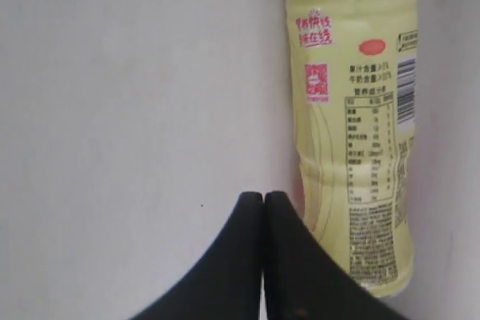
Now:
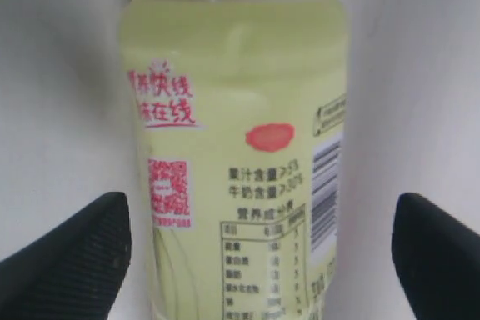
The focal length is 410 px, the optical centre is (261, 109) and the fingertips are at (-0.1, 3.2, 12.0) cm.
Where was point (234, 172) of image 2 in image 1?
[352, 68]
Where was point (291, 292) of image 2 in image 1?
[386, 142]
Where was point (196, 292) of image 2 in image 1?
[331, 140]
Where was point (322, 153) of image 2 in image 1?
[403, 64]
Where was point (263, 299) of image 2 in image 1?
[369, 143]
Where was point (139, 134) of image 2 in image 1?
[298, 56]
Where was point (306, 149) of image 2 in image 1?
[392, 57]
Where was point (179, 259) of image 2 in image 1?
[322, 120]
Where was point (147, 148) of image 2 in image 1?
[305, 59]
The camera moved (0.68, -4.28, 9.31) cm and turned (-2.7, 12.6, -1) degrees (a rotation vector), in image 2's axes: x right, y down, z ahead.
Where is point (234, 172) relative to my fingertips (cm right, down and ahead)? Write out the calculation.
Match in image 1: (352, 68)
Lens distortion: small
Without the rotation = (352, 68) rotated by (2.7, -12.6, 1) degrees = (261, 50)
Disparity in y = 50 - 172 = -122 px
Pixels from centre = 50 - 109 = -59 px
Depth = (focal length * move down - pixels from centre * move ahead) / disparity = (410 * (-4.28) - (-59) * 9.31) / (-122) = (-1754.8 - (-549.29)) / (-122) = -1205.51 / (-122) = 9.9 cm
Right of the camera = (x - centre x) * depth / focal length = (234 - 261) * 9.9 / 410 = -0.7 cm
Down from the camera = (y - centre y) * depth / focal length = (172 - 109) * 9.9 / 410 = 1.5 cm
Offset = (right, down, depth) - fingertips = (-0.7, 1.5, 9.9) - (-0.1, 3.2, 12.0) = (-0.6, -1.7, -2.1) cm
If I closed now, would that point be between the fingertips? no
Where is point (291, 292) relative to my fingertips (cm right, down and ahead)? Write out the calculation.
Match in image 1: (386, 142)
Lens distortion: small
Without the rotation = (386, 142) rotated by (2.7, -12.6, 1) degrees = (292, 123)
Disparity in y = 123 - 292 = -169 px
Pixels from centre = 123 - 109 = 14 px
Depth = (focal length * move down - pixels from centre * move ahead) / disparity = (410 * (-4.28) - 14 * 9.31) / (-169) = (-1754.8 - 130.34) / (-169) = -1885.14 / (-169) = 11.2 cm
Right of the camera = (x - centre x) * depth / focal length = (291 - 261) * 11.2 / 410 = 0.8 cm
Down from the camera = (y - centre y) * depth / focal length = (292 - 109) * 11.2 / 410 = 5.0 cm
Offset = (right, down, depth) - fingertips = (0.8, 5.0, 11.2) - (-0.1, 3.2, 12.0) = (0.9, 1.8, -0.8) cm
If I closed now, would that point be between the fingertips? maybe
